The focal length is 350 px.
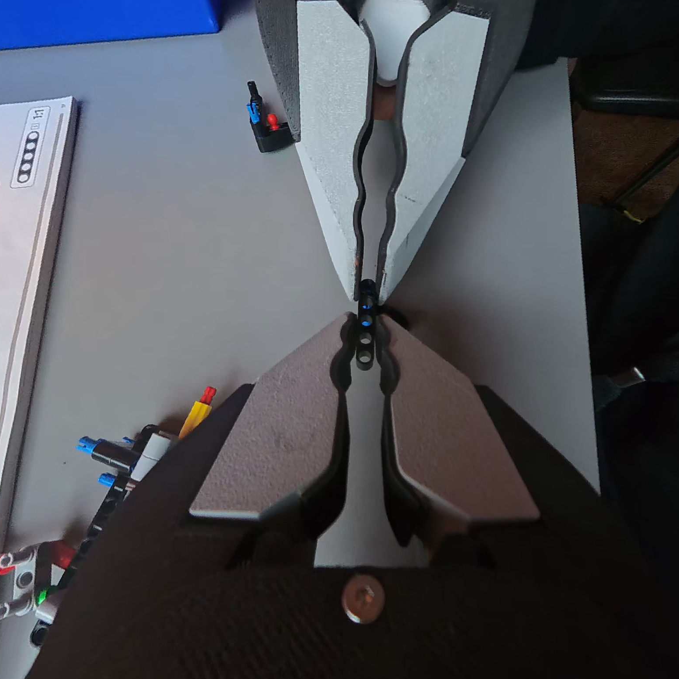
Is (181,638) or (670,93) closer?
(181,638)

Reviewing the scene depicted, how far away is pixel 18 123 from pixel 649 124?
54.83 inches

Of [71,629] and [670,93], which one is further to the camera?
[670,93]

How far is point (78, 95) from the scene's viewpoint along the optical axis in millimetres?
254

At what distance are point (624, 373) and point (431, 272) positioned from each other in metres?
0.109

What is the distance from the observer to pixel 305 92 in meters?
0.128

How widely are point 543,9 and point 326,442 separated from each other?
266mm

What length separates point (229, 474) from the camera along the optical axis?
0.072 metres

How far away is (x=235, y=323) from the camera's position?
0.617 ft

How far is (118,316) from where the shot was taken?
0.646 feet

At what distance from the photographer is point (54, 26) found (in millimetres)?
260

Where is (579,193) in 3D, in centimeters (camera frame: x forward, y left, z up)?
(93.4, -66.2, 40.0)

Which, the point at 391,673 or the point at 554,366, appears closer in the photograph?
the point at 391,673

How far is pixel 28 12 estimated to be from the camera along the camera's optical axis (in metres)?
0.252

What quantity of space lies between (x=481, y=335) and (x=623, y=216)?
0.246m

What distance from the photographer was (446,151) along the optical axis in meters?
0.128

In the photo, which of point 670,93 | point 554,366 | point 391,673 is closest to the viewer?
point 391,673

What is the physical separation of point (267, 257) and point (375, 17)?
111 mm

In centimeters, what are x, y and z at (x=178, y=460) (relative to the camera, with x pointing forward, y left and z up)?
(7.6, 3.3, -2.6)

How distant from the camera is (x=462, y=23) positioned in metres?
0.117

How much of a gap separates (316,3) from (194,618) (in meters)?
0.164

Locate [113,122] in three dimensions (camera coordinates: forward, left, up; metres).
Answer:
(0.244, 0.143, 0.138)

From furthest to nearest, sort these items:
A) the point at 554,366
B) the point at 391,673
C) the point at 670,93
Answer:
1. the point at 670,93
2. the point at 554,366
3. the point at 391,673
